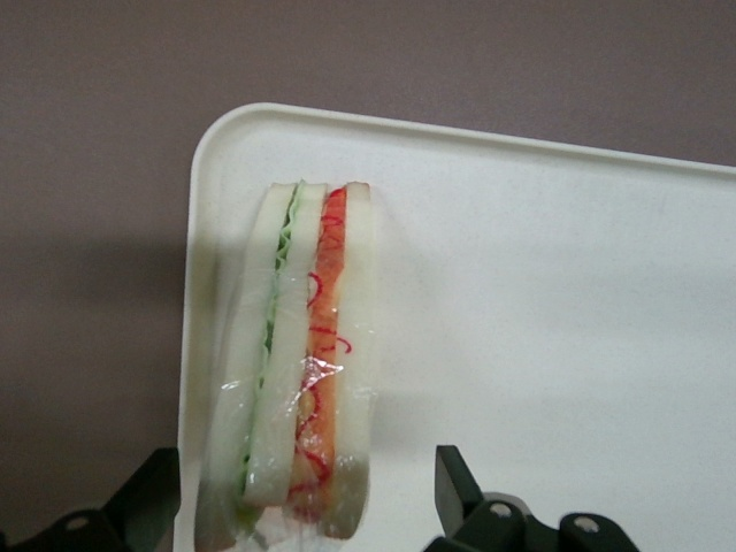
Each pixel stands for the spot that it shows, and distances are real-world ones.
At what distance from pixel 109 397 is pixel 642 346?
28.5cm

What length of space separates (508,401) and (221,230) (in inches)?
6.93

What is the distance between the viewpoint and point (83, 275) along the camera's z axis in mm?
218

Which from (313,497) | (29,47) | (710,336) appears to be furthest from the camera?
(710,336)

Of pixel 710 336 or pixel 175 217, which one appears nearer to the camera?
pixel 175 217

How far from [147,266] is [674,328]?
28.2cm

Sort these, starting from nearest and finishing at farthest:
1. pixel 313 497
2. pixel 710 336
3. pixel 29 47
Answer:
pixel 313 497, pixel 29 47, pixel 710 336

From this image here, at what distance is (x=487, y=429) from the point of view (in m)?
0.244

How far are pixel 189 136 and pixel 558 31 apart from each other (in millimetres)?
188

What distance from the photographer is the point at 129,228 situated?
0.710ft

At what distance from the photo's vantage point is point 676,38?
0.738ft

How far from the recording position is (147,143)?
0.696ft

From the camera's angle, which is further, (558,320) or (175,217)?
(558,320)

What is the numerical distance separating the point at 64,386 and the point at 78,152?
0.383 feet

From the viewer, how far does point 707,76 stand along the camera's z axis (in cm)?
22.9

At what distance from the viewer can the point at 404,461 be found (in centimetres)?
24.3

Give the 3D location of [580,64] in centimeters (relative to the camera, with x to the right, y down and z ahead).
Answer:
(10.5, -10.9, 22.3)

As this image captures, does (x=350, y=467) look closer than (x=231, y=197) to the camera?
Yes

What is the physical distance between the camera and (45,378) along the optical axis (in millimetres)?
223

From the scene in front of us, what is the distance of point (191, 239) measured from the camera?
21.3 centimetres

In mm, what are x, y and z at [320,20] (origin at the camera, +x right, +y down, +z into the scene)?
(-24, -124, 211)

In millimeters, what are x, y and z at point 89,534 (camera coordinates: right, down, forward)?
(-63, 56, 99)

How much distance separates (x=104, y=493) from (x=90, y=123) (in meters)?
0.188
